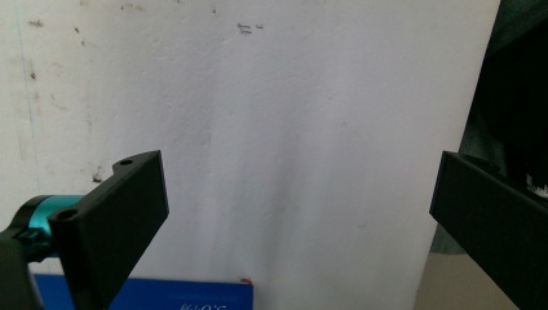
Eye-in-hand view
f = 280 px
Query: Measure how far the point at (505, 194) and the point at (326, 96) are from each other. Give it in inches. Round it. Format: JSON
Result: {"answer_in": 5}
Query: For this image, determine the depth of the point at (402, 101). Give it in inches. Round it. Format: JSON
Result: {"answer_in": 8}
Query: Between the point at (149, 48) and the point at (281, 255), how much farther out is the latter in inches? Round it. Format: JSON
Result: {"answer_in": 2}
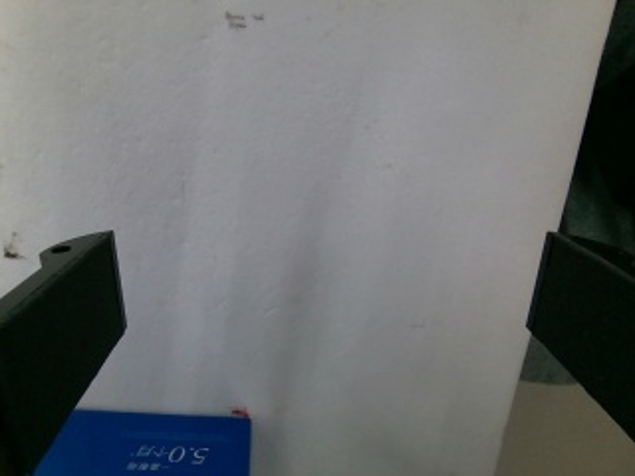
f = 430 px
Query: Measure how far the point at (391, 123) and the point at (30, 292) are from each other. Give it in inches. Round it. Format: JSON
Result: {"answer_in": 6}
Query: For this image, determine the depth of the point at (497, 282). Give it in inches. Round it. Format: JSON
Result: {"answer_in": 9}
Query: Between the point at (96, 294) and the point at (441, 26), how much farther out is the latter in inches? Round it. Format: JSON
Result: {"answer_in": 4}
